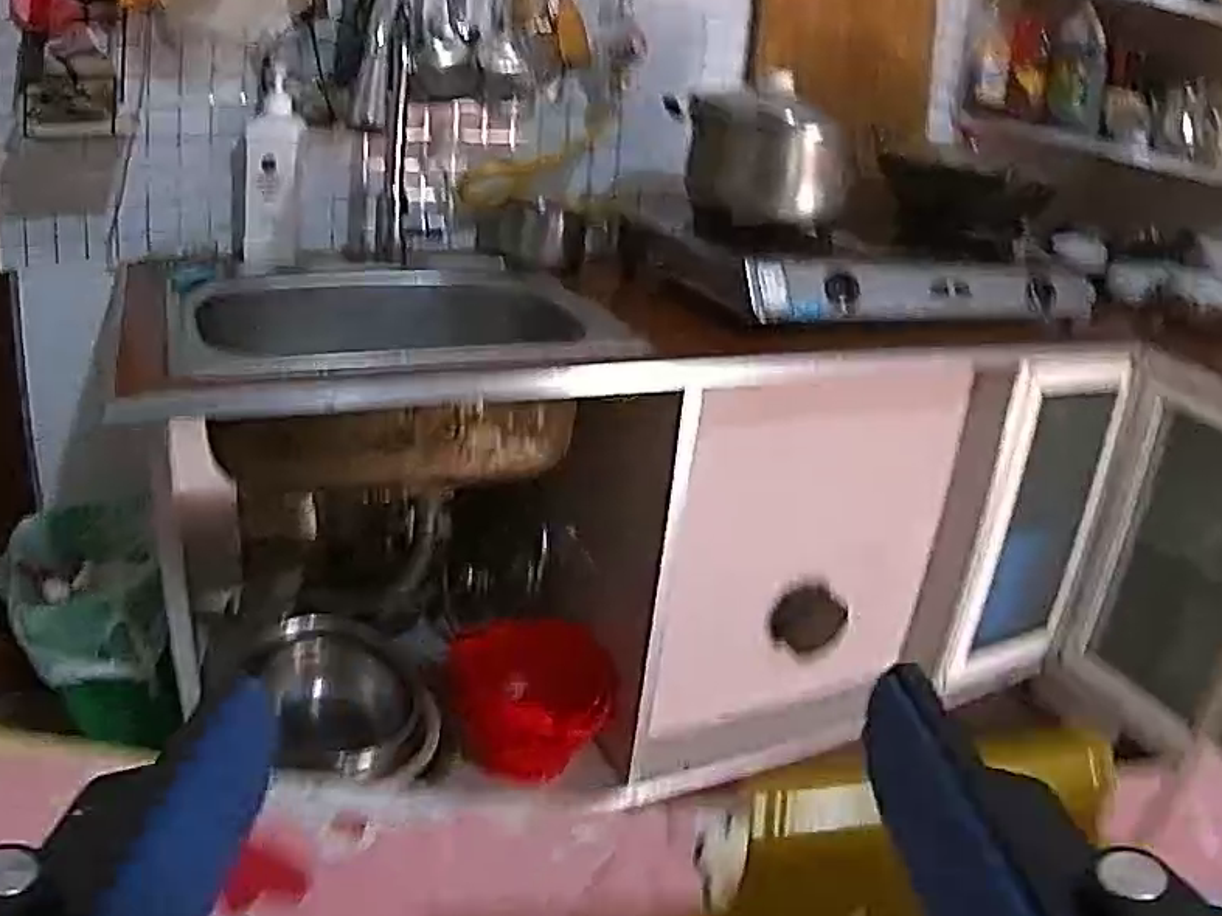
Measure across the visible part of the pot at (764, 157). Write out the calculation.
Real size ~ 22.2 cm
Edge pixels: (686, 158), (846, 153)
Size in pixels = sqrt((846 - 686)**2 + (158 - 153)**2) = 160 px
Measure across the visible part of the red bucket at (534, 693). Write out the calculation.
Real size ~ 22.9 cm
Edge pixels: (450, 705), (616, 697)
Size in pixels = sqrt((616 - 450)**2 + (705 - 697)**2) = 166 px
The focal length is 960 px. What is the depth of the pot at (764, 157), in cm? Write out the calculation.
Distance from the camera = focal length * real size / size in pixels = 960 * 22.2 / 160 = 133.2 cm
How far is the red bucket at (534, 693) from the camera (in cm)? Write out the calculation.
Distance from the camera = focal length * real size / size in pixels = 960 * 22.9 / 166 = 132.4 cm
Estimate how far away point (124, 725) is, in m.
1.10
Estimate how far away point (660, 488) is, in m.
1.15
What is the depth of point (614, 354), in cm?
105.3
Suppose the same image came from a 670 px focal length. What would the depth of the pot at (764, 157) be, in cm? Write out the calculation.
Distance from the camera = focal length * real size / size in pixels = 670 * 22.2 / 160 = 93.0 cm
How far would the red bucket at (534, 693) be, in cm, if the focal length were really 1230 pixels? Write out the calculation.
Distance from the camera = focal length * real size / size in pixels = 1230 * 22.9 / 166 = 169.7 cm
